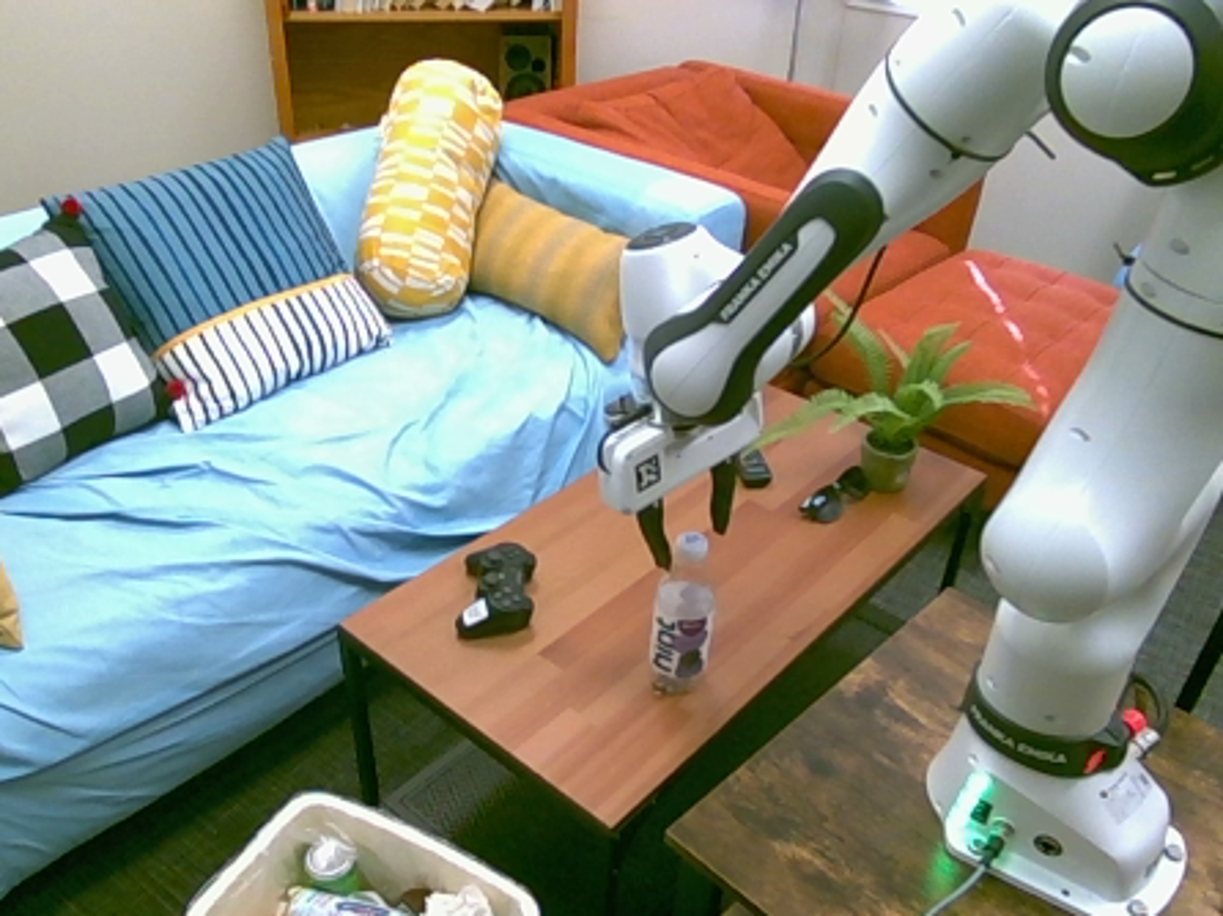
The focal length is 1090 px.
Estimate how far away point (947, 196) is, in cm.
77.1
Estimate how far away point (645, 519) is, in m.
1.102
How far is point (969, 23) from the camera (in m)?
0.692
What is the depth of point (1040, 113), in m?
0.718
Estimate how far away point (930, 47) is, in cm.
71.4
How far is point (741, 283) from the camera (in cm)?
82.6
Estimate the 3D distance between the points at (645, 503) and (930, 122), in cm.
45.2
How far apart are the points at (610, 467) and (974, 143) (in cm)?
43.5
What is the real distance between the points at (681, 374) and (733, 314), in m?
0.068
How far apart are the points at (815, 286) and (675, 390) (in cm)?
14.6
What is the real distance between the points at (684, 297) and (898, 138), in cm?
26.0
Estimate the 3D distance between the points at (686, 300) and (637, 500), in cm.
20.1
